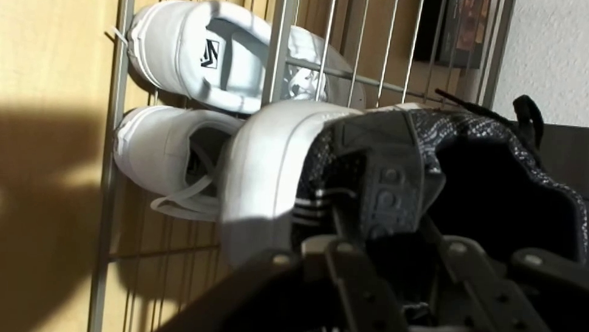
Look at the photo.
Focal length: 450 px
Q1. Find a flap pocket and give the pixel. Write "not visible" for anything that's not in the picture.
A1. not visible

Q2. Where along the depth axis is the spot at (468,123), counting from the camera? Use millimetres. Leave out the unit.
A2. 159

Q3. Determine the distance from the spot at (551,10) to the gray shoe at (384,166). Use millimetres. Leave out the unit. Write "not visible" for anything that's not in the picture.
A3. 863

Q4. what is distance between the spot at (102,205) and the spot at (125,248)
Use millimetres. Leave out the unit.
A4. 54

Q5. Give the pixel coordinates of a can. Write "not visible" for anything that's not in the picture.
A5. not visible

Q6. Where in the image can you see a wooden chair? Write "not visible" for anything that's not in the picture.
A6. not visible

